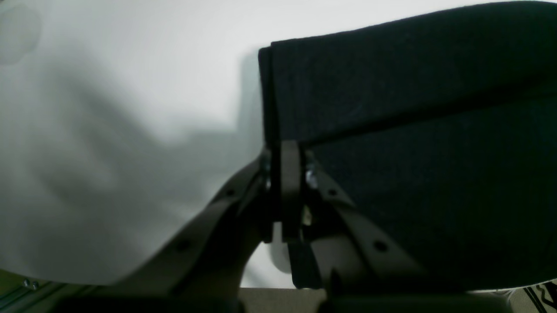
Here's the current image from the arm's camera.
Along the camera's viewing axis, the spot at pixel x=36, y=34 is 0.233 metres out.
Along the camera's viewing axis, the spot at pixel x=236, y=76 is 0.187 metres out.
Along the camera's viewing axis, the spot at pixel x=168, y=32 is 0.197 metres out.
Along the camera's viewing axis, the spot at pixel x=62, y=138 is 0.250 metres out.
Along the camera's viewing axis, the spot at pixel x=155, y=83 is 0.209 metres out.
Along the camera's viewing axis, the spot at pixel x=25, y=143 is 0.266 metres out.
